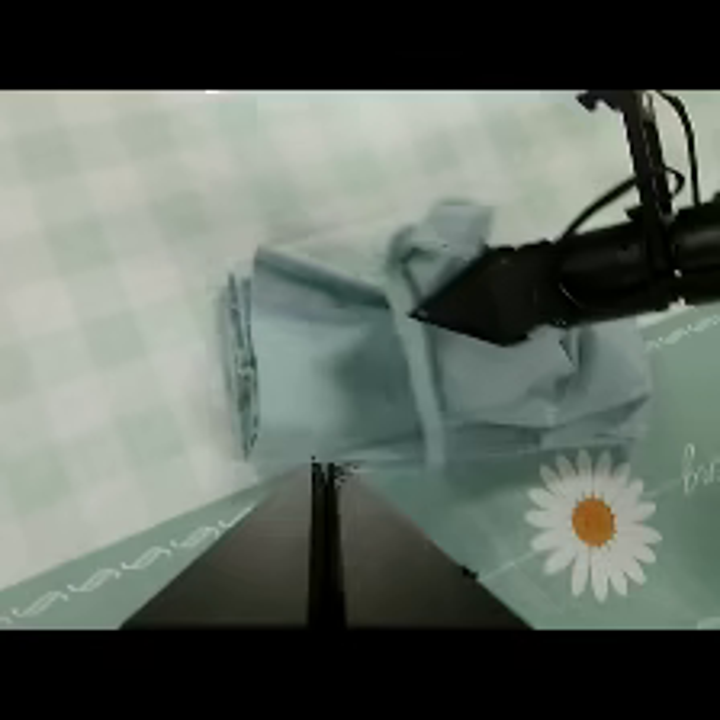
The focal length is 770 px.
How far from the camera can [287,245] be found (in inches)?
23.89

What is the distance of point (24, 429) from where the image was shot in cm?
51.4

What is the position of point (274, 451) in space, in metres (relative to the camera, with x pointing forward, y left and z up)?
(0.556, 0.043, -0.057)

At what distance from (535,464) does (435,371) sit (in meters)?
0.120

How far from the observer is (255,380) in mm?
557

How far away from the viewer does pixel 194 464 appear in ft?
1.765

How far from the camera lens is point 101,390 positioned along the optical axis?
1.756 feet

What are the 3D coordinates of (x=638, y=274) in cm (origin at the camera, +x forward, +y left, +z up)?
(43.7, -17.1, 5.6)

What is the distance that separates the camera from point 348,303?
574mm

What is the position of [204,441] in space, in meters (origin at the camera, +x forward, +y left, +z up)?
(0.545, 0.092, -0.049)

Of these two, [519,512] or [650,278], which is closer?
[650,278]

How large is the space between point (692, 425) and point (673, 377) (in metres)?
0.044

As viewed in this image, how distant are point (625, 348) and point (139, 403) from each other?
0.404 meters

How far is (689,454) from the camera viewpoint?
25.71 inches

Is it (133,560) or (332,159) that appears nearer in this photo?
(133,560)

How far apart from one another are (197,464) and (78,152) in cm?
25.3

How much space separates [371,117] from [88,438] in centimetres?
36.0

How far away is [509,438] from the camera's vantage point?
61.2 centimetres

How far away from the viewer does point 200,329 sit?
568 mm

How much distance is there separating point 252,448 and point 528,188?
348 mm

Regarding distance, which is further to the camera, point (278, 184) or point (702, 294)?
point (278, 184)
